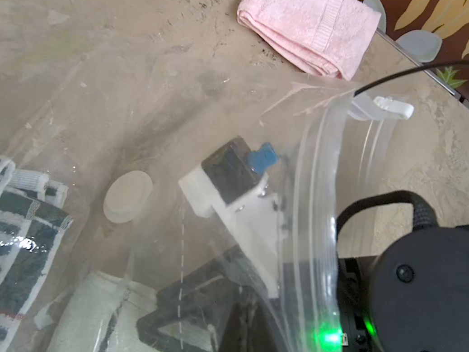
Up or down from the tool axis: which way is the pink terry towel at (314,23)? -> up
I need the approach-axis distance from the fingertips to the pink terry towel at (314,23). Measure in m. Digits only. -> 0.422
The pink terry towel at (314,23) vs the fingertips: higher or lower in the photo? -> higher
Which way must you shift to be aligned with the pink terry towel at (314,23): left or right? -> right
